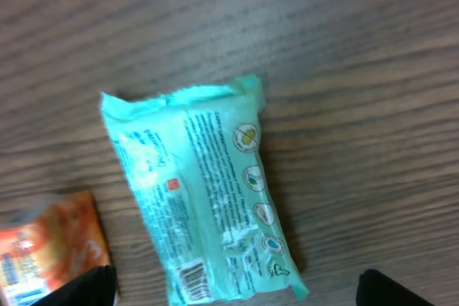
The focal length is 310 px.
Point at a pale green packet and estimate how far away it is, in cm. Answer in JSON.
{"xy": [184, 133], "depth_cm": 13.9}
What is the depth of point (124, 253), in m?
0.187
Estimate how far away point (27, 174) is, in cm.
17.9
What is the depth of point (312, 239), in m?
0.178
